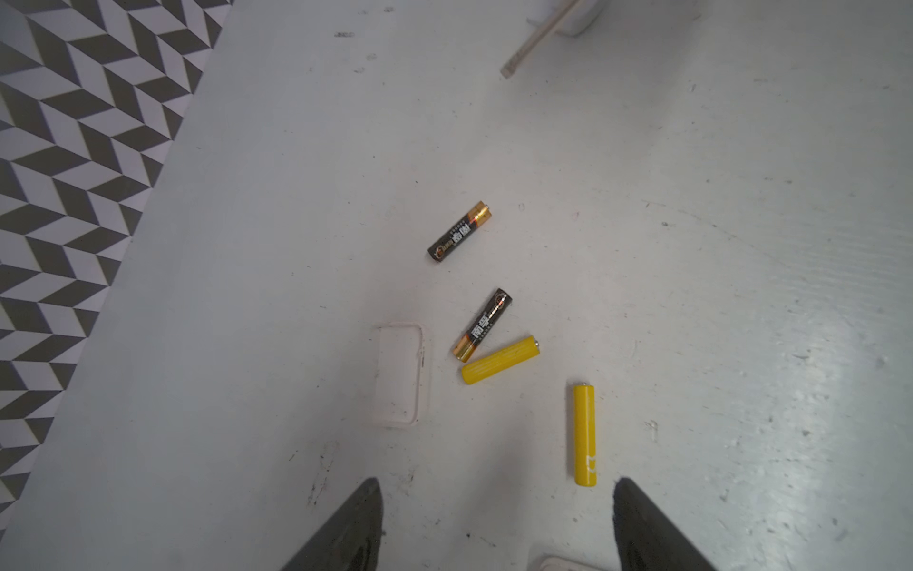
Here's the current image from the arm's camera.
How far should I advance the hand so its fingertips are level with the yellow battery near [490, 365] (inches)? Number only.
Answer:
3.1
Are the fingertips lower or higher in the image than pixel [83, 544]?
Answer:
higher
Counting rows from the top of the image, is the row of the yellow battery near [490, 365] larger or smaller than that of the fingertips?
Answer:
smaller
